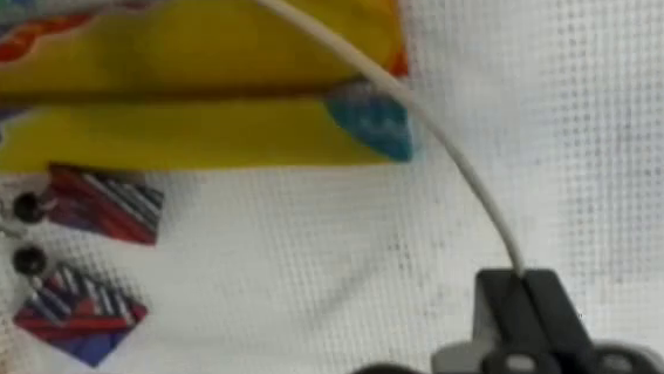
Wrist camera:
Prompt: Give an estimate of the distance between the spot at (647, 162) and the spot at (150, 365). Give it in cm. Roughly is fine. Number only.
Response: 15

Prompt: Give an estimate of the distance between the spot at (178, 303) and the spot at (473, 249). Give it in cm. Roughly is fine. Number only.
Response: 8

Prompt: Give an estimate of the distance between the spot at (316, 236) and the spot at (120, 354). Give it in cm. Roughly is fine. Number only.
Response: 7

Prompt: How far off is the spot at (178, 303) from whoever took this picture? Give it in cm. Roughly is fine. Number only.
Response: 23

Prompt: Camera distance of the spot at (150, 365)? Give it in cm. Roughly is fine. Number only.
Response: 25

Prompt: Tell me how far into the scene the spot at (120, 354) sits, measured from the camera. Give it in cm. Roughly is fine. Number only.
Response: 24

